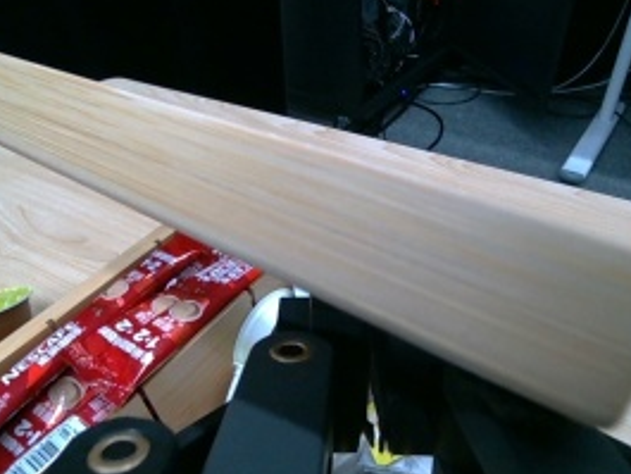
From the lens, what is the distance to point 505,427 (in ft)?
0.197

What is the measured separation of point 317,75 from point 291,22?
0.538ft

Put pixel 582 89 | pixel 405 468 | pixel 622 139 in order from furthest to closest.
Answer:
pixel 582 89, pixel 622 139, pixel 405 468

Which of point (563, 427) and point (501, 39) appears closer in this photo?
point (563, 427)

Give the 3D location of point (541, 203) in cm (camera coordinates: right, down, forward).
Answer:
(17.5, -2.6, 40.0)

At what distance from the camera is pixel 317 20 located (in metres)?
1.435

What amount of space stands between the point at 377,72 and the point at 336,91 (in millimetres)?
248

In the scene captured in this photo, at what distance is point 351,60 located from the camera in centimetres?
148.0

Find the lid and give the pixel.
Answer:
(291, 208)

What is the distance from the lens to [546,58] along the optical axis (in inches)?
58.57

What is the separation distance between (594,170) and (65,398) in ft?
5.244

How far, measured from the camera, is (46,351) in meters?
0.235

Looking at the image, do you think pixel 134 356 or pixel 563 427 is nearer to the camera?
pixel 563 427

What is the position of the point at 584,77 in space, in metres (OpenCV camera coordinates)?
(0.940, -0.557, 1.813)

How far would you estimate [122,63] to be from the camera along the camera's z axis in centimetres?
127.8

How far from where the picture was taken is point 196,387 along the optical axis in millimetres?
244

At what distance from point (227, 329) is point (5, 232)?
0.294 m

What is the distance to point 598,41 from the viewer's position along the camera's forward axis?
174.7 centimetres
